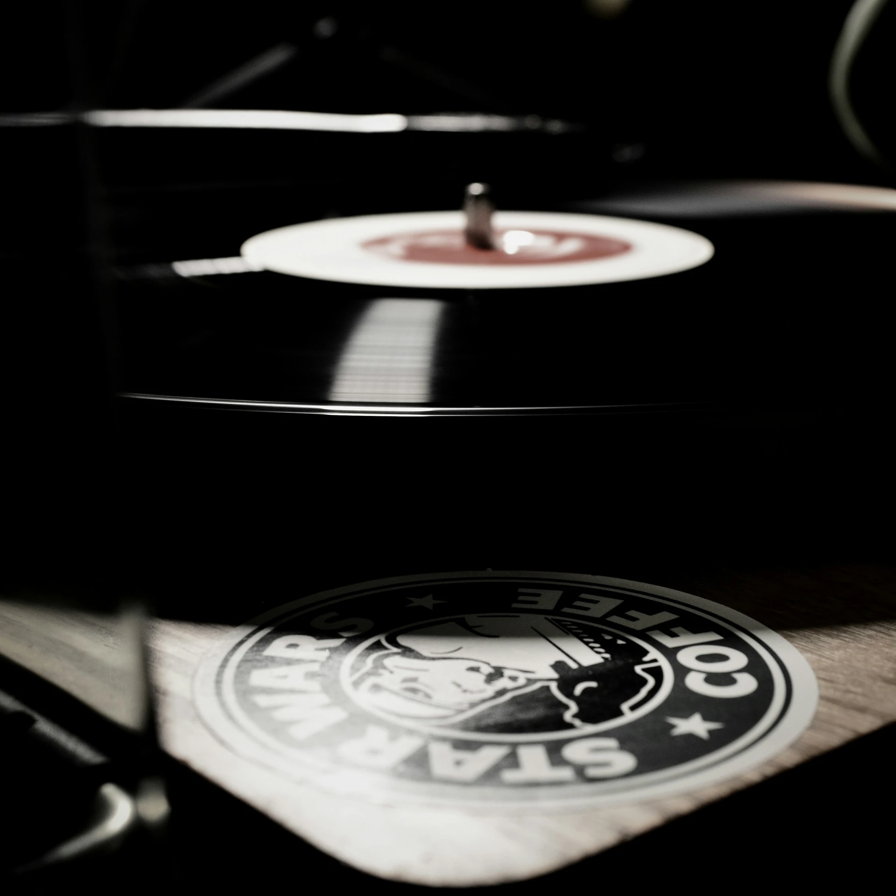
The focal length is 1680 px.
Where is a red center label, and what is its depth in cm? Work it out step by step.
Location: (504, 251)
Endpoints: (364, 246), (630, 248)
Size in pixels = sqrt((630 - 364)**2 + (248 - 246)**2) = 266 px
Real size ~ 5.8 cm
Distance = focal length * real size / size in pixels = 1680 * 5.8 / 266 = 36.6 cm
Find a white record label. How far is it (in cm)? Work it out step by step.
Location: (468, 265)
Endpoints: (242, 251), (711, 251)
Size in pixels = 711 - 242 = 469 px
Real size ~ 9.9 cm
Distance = focal length * real size / size in pixels = 1680 * 9.9 / 469 = 35.5 cm
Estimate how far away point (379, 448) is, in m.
0.24
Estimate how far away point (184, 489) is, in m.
0.25
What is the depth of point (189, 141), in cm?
49.9
